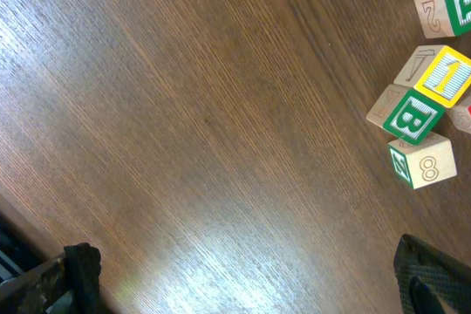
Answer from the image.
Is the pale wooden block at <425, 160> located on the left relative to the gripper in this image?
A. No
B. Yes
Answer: A
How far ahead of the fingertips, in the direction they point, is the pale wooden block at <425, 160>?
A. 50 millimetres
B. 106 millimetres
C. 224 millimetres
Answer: B
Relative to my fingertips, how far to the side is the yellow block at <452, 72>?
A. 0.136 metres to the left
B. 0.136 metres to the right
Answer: B
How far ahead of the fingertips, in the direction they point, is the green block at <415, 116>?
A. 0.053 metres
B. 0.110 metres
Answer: B
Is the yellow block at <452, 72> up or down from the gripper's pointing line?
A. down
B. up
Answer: B
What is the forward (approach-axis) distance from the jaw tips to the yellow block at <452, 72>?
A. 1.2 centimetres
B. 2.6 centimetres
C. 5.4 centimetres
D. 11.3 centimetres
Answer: D
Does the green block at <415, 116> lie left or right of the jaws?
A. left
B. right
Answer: B
